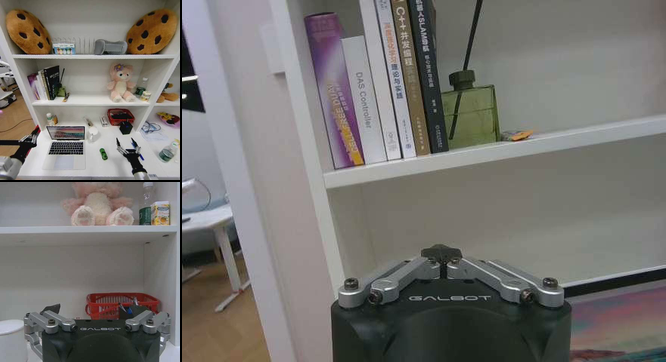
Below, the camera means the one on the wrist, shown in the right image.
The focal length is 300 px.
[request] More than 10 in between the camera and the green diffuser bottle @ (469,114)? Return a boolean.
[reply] True
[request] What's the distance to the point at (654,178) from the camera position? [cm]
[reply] It's roughly 63.8 cm from the lens.
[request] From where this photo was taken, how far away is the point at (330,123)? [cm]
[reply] Roughly 40.4 cm.
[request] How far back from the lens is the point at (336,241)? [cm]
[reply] Around 36.5 cm.
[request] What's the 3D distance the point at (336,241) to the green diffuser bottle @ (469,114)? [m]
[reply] 0.275 m
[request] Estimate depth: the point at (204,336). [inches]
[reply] Approximately 83.0 in.
